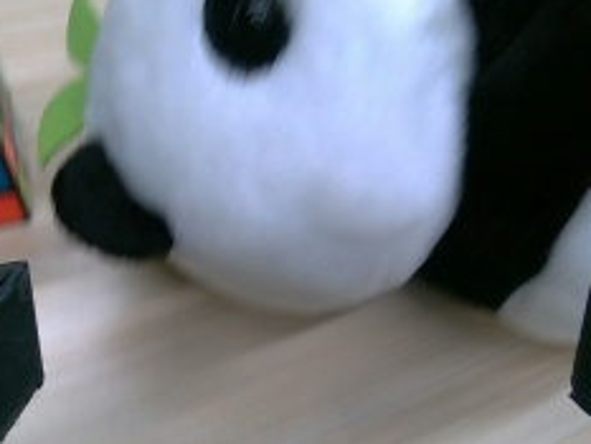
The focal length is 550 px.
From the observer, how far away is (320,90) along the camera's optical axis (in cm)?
11.9

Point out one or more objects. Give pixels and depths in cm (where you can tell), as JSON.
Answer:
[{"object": "green leaves", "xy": [67, 112]}, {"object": "panda", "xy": [315, 140], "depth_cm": 11.9}]

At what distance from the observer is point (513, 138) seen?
132 millimetres

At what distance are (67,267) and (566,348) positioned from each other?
17.8 centimetres

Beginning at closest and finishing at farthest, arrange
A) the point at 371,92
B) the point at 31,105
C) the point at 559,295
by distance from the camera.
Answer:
the point at 371,92 < the point at 559,295 < the point at 31,105

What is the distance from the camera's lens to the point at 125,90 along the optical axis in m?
0.133

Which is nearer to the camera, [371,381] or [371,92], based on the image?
[371,92]

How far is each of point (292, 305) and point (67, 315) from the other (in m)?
0.081

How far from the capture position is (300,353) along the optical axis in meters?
0.182

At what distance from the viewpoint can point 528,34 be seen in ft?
0.422

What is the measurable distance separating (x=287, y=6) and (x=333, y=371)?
113 millimetres

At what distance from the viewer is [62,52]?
0.249m

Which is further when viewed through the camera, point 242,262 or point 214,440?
point 214,440

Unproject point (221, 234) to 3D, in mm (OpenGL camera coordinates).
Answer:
(-17, -3, -129)

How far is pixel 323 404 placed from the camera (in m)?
0.173

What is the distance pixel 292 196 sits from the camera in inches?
4.78

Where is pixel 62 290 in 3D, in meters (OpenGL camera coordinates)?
(-0.080, -0.023, -0.182)

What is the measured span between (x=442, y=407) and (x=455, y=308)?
0.038m
